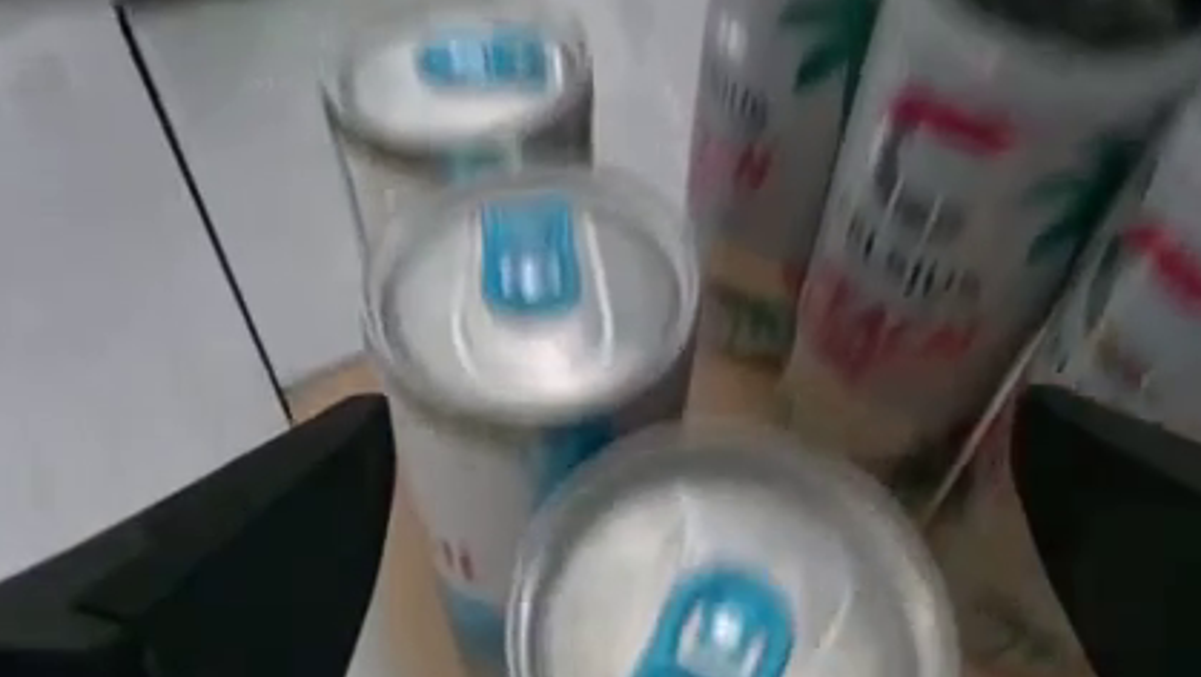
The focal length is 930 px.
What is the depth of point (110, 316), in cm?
36.0
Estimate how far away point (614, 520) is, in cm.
12.0
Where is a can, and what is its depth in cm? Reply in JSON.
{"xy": [732, 641], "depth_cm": 11.0}
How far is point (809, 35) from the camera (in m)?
0.20
